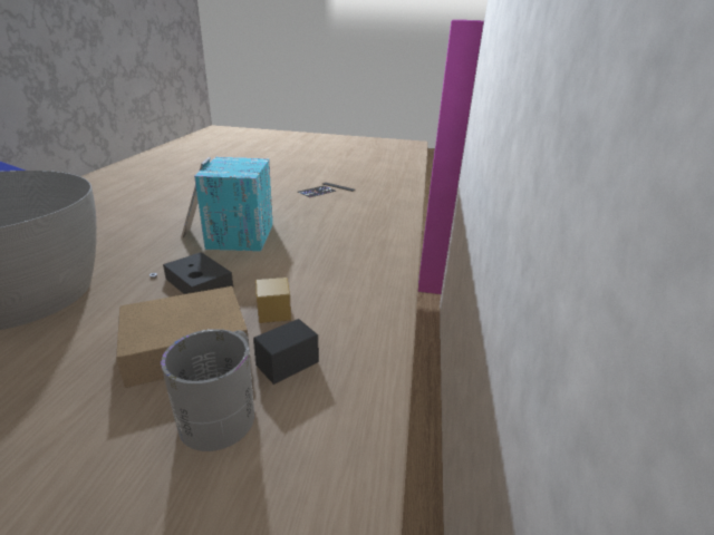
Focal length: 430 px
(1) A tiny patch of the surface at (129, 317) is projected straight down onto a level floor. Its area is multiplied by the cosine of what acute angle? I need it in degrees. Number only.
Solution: 0
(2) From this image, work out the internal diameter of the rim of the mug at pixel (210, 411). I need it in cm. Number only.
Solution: 7.0
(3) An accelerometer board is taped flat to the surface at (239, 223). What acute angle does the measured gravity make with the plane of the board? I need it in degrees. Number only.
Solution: 0
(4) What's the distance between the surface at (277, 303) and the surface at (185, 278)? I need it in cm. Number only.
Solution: 15.7
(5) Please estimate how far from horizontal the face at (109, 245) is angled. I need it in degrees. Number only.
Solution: 0
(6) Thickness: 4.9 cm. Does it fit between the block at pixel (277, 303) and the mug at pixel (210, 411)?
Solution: yes
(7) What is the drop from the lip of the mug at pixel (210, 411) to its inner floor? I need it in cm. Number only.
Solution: 8.1
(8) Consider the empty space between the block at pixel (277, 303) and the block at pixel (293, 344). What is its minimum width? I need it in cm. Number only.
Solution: 5.5
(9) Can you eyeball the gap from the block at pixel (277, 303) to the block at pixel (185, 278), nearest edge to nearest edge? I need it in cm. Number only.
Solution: 6.6
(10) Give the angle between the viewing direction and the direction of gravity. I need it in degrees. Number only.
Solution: 62
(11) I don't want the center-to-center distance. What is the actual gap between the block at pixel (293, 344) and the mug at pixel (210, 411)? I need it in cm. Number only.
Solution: 1.3
